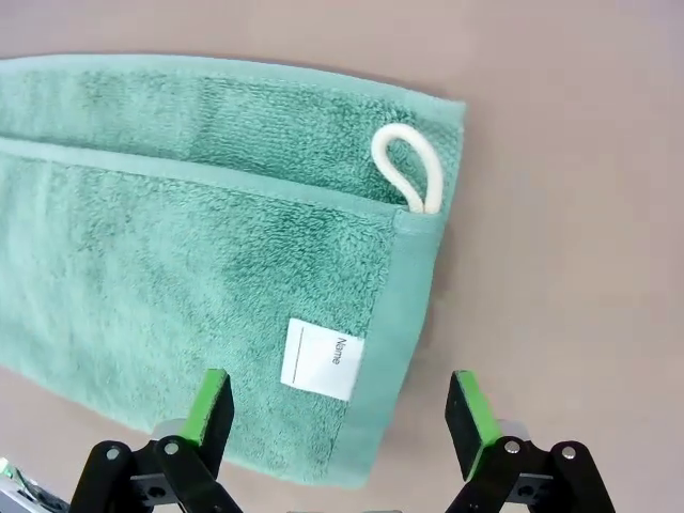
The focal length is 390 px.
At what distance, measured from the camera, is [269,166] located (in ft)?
0.456

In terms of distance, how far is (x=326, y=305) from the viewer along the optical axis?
156mm

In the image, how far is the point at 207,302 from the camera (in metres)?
0.161

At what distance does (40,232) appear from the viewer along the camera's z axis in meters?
0.158

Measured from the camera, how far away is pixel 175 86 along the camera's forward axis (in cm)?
12.9

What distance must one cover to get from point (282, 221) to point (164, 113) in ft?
0.214

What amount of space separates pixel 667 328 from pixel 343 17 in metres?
0.210

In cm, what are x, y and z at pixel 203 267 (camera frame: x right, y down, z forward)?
(-5.9, 0.1, 15.5)

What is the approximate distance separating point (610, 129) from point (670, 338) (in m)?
0.120

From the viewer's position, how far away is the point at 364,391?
169 millimetres

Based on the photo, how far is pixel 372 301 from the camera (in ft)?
0.502

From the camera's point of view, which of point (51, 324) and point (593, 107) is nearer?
point (593, 107)

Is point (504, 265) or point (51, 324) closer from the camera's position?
point (504, 265)

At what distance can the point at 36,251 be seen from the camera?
162mm

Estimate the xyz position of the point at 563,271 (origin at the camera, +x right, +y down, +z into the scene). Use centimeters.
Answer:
(9.2, 0.3, 14.4)

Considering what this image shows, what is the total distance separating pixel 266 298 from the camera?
158 mm

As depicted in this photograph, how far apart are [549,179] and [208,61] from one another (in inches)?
5.35

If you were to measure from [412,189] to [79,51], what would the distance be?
15.7cm

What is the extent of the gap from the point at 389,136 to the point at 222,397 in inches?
4.05

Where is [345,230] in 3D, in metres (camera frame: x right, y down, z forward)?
(0.001, -0.013, 0.140)

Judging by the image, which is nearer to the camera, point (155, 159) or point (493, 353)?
point (155, 159)
